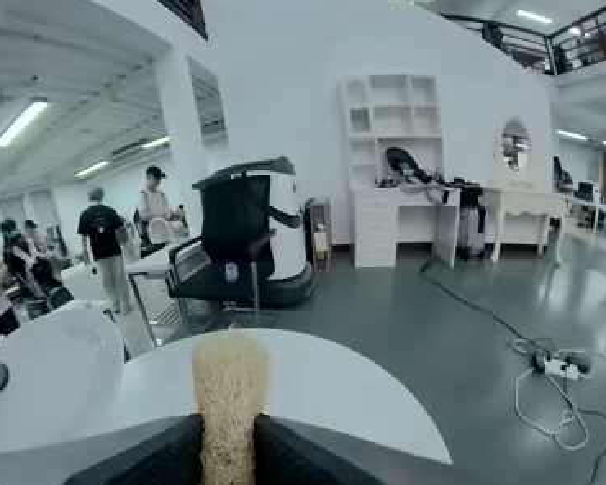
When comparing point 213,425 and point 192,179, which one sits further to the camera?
point 192,179

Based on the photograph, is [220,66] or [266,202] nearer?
[266,202]

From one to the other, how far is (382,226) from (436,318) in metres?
1.038

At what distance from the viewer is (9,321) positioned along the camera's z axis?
0.934m

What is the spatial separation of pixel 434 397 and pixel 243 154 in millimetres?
2860

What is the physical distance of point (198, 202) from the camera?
2080 mm

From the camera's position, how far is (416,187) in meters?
2.284

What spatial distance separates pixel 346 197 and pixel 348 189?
0.303ft

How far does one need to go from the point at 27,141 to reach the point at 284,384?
4740 mm

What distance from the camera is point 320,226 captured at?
93.32 inches

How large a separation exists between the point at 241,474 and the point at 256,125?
309.1cm

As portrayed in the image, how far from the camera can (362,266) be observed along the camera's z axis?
2.534 metres

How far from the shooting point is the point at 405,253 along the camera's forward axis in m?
2.854

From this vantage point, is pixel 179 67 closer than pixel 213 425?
No

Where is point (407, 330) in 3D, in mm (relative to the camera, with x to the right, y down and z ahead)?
(674, 520, 1510)

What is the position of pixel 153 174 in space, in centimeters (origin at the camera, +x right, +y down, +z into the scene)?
(-169.7, -87.6, 255.9)

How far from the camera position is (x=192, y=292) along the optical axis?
1174mm

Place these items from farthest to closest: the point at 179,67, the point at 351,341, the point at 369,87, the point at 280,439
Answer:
the point at 369,87 → the point at 179,67 → the point at 351,341 → the point at 280,439

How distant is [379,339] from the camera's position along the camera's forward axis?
56.18 inches

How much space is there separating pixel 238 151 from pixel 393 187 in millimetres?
1741

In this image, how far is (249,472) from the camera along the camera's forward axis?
0.073 m

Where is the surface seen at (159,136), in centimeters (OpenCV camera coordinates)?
(-255.4, -212.7, 408.5)

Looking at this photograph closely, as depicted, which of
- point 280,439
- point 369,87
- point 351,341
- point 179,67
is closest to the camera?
point 280,439
